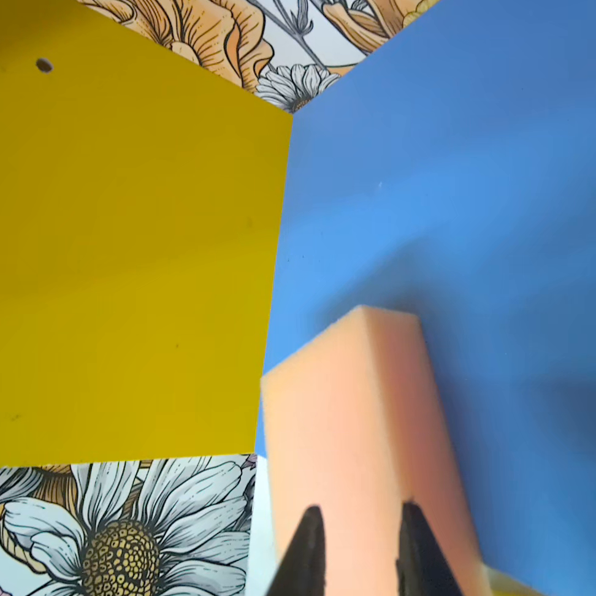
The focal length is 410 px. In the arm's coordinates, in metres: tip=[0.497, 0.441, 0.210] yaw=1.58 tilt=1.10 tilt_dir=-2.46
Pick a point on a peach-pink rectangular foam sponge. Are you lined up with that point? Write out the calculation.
Peach-pink rectangular foam sponge: pixel (357, 436)
Spot straight below the gripper: (464, 506)
Gap right in the picture ≈ -0.020 m
Gap up in the picture ≈ 0.018 m
Picture right, in the arm's axes = (cos(yaw), sin(yaw)) = (cos(1.58), sin(1.58)) = (-0.009, 1.000)
Picture up, in the arm's axes = (-sin(yaw), cos(yaw)) = (-1.000, -0.009)
Move = gap right × picture right + gap up × picture up = -0.020 × (-0.009, 1.000) + 0.018 × (-1.000, -0.009) = (-0.018, -0.020) m
Goal = tip + move = (0.497, 0.441) + (-0.018, -0.020) = (0.479, 0.421) m
Distance to move = √((-0.018)² + (-0.020)²) = 0.027 m
Lined up (within 0.02 m)? 0.027 ≥ 0.02, so no
